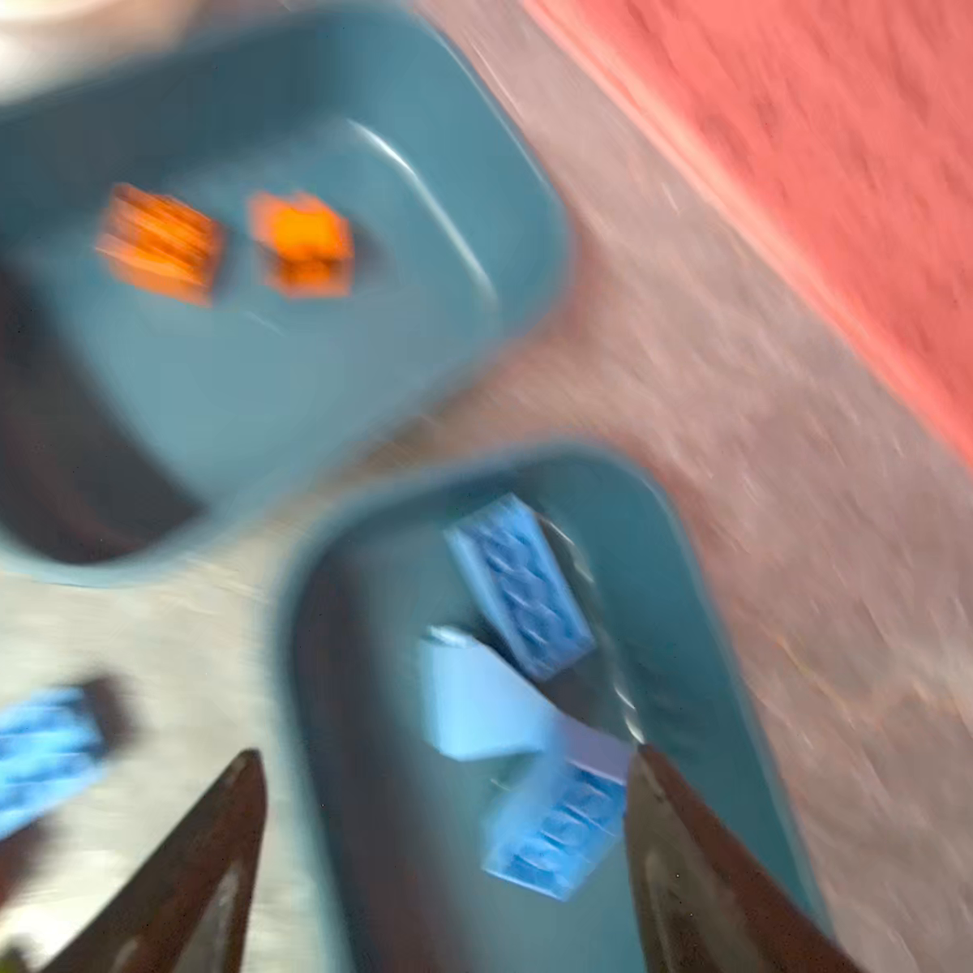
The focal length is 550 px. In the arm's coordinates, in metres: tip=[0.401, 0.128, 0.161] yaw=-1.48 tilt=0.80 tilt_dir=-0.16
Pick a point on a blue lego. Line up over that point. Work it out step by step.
Blue lego: at (497, 542)
Going straight down, the gripper lands at: (346, 709)
Gap right in the picture ~ 0.061 m
Gap up in the picture ~ 0.065 m
Picture right, in the arm's axes = (cos(yaw), sin(yaw)) = (cos(-1.48), sin(-1.48)) = (0.091, -0.996)
Picture up, in the arm's axes = (-sin(yaw), cos(yaw)) = (0.996, 0.091)
Move = gap right * picture right + gap up * picture up = 0.061 * (0.091, -0.996) + 0.065 * (0.996, 0.091) = (0.070, -0.055) m
Goal = tip + move = (0.401, 0.128) + (0.070, -0.055) = (0.471, 0.073) m
Distance to move = sqrt(0.070**2 + (-0.055)**2) = 0.089 m
Lined up before the move (within 0.02 m)? 0.089 >= 0.02, so no
